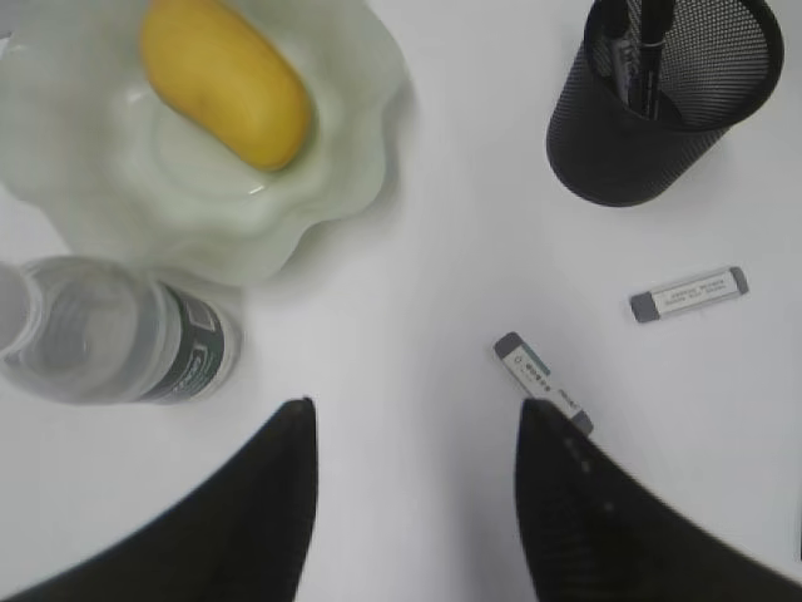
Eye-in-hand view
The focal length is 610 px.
**Question:** Which border of the image, right or left, is farther from the bottle at 93,331?
**Answer:** right

**Question:** If you read the photo like a line of Hebrew text, does the bottle at 93,331 come before or after the middle?
**Answer:** after

